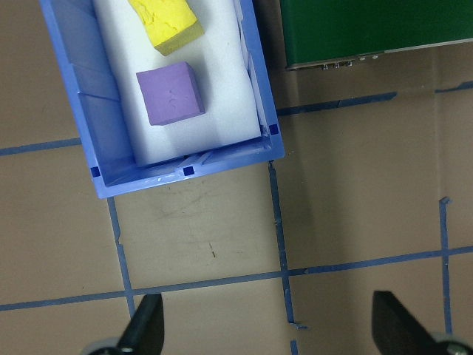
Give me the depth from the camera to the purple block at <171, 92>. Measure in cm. I'd estimate 38.1 centimeters.
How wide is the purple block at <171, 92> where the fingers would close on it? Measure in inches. About 2.4 inches.
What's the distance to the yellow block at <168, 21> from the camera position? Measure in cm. It's about 37.3 centimeters away.
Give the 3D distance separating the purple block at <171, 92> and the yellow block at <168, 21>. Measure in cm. Roughly 7.6 centimeters.
